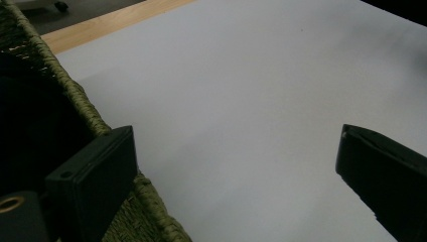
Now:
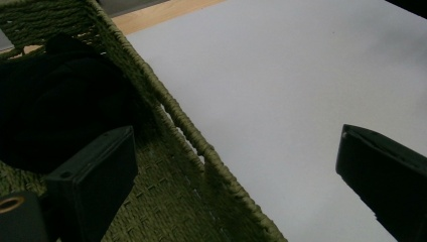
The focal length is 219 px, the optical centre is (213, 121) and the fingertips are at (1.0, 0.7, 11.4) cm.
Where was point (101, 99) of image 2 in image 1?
[29, 125]
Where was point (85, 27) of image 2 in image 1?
[16, 40]
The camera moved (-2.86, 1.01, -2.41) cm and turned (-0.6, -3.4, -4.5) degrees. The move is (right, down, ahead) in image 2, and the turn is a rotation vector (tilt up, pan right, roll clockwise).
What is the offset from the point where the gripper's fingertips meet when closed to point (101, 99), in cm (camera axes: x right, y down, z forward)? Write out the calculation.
In image 1: (29, 125)
Lens distortion: small
With the camera's turn undone = (29, 125) rotated by (0.6, 3.4, 4.5) degrees = (50, 109)
Disparity in x = 50 - 101 = -51 px
Pixels from centre = 50 - 213 = -163 px
Depth = (focal length · move right - pixels from centre · move ahead) / disparity = (219 · (-2.86) - (-163) · (-2.41)) / (-51) = (-626.34 - 392.83) / (-51) = -1019.17 / (-51) = 20.0 cm
Right of the camera = (x - centre x) · depth / focal length = (101 - 213) · 20.0 / 219 = -10.2 cm
Down from the camera = (y - centre y) · depth / focal length = (99 - 121) · 20.0 / 219 = -2.0 cm
From the fingertips = (right, down, depth) - fingertips = (-10.2, -2.0, 20.0) - (1.0, 0.7, 11.4) = (-11.2, -2.7, 8.6) cm
Is that point where the fingertips would close? no
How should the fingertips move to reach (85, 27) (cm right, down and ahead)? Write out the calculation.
In image 1: (16, 40)
Lens distortion: small
With the camera's turn undone = (16, 40) rotated by (0.6, 3.4, 4.5) degrees = (44, 27)
Disparity in x = 44 - 85 = -41 px
Pixels from centre = 44 - 213 = -169 px
Depth = (focal length · move right - pixels from centre · move ahead) / disparity = (219 · (-2.86) - (-169) · (-2.41)) / (-41) = (-626.34 - 407.29) / (-41) = -1033.63 / (-41) = 25.2 cm
Right of the camera ≈ -15.0 cm
Down from the camera ≈ -10.8 cm
From the fingertips = (right, down, depth) - fingertips = (-15.0, -10.8, 25.2) - (1.0, 0.7, 11.4) = (-16.0, -11.5, 13.8) cm
Is that point where the fingertips would close? no
